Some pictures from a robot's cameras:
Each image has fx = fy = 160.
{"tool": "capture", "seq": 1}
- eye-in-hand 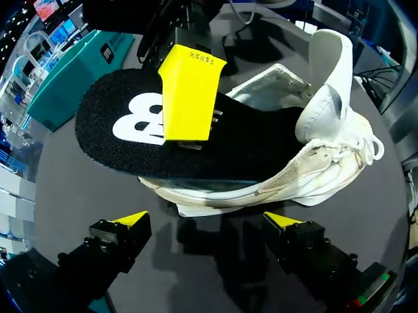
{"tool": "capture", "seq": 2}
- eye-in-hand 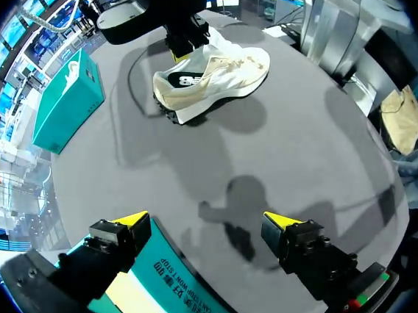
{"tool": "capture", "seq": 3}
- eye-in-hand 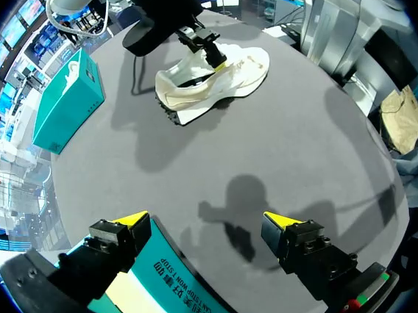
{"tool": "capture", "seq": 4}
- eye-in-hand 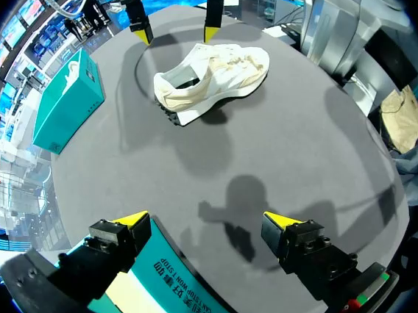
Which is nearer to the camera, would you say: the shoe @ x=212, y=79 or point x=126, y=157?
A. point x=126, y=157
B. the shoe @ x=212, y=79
B
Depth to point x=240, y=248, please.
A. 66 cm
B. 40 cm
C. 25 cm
C
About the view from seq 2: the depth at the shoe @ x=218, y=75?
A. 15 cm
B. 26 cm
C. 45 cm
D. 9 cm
B
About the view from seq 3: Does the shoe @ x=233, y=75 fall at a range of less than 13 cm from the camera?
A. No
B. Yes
A
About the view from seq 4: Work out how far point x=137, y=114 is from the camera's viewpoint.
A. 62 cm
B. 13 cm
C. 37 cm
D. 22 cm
C
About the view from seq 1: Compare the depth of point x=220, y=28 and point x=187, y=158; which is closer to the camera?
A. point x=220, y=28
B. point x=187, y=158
B
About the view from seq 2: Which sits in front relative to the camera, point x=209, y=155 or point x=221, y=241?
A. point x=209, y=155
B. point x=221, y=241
B
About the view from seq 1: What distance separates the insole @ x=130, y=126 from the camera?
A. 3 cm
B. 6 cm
B
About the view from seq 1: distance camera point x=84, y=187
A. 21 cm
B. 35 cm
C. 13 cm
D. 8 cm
A
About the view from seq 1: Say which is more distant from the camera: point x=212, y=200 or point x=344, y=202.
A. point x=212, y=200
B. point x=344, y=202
B
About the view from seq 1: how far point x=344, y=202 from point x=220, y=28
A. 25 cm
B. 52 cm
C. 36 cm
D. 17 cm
B
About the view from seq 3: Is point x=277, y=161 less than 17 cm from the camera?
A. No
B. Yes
A
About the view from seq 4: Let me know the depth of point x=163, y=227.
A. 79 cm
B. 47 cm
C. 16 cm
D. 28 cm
D
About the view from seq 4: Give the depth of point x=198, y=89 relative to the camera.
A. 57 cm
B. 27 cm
B
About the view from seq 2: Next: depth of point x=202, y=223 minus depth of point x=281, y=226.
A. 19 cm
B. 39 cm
A
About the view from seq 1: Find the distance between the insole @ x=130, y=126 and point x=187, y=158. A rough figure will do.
3 cm
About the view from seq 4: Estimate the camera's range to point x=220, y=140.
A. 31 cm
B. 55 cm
A
